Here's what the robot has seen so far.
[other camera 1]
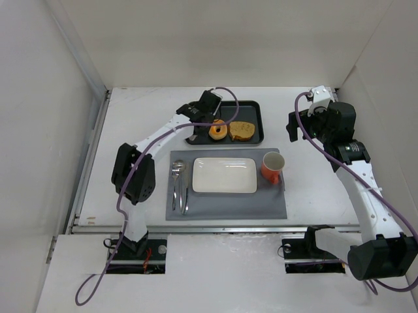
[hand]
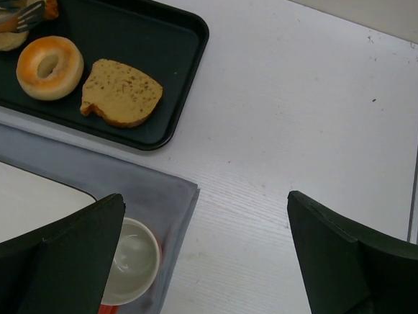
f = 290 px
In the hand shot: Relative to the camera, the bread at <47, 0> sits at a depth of 421 millimeters.
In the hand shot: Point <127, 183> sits 389 millimeters from the camera.
